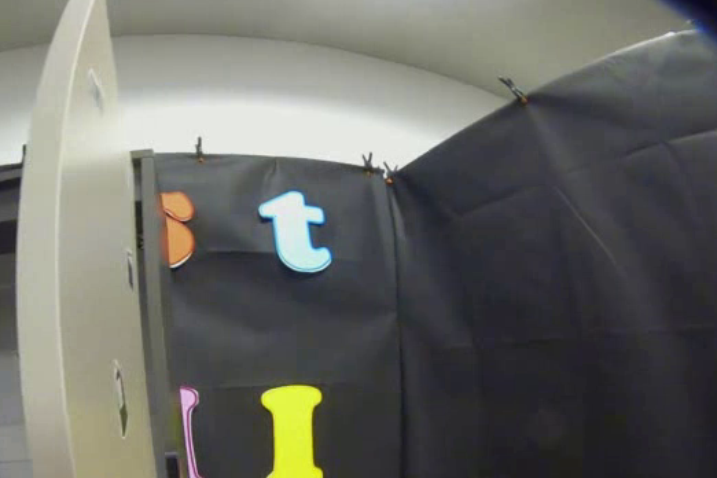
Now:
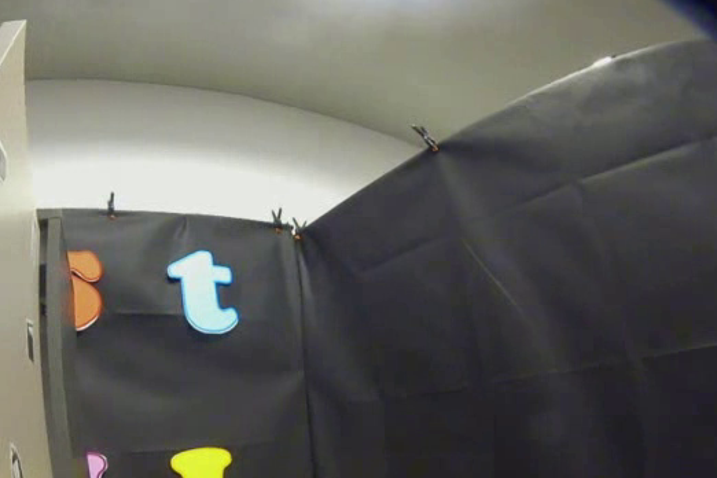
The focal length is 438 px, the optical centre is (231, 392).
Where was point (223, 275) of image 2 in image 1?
[315, 215]
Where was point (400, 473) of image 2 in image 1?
[489, 423]
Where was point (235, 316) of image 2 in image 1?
[328, 256]
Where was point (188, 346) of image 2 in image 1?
[281, 284]
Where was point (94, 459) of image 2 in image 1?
[186, 393]
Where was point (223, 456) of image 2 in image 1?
[313, 394]
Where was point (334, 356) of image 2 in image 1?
[429, 301]
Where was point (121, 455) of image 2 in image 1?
[213, 390]
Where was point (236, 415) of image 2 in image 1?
[328, 354]
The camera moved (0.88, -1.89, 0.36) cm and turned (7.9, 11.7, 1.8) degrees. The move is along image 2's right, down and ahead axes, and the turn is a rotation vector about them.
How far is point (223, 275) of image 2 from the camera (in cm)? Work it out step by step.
In image 1: (315, 215)
Lens distortion: too large to triangulate
Depth by eye: about 108.9 cm
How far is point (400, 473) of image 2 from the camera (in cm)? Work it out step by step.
In image 1: (489, 423)
Lens distortion: too large to triangulate
Depth by eye: about 83.4 cm
